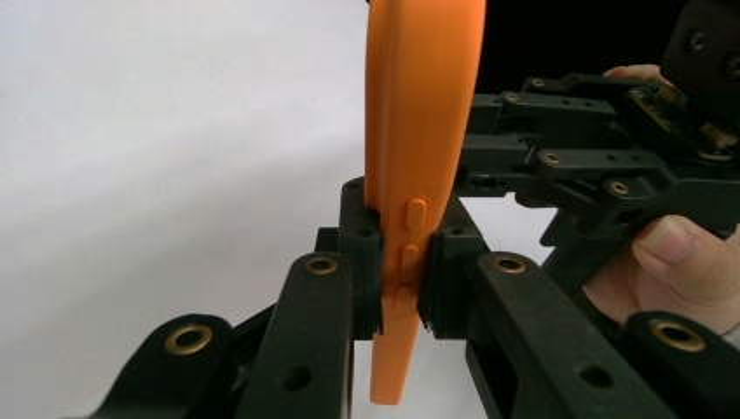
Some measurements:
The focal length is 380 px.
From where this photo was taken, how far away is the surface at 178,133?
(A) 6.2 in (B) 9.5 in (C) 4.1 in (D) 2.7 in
(B) 9.5 in

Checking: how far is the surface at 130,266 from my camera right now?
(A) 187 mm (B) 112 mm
(A) 187 mm

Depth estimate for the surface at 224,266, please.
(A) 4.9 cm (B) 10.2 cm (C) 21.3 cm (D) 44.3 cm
(C) 21.3 cm

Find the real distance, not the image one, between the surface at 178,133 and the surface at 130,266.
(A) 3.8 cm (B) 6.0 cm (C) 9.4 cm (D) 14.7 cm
(C) 9.4 cm

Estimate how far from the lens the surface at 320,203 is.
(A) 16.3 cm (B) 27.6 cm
(B) 27.6 cm

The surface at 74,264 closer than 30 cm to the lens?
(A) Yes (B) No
(A) Yes

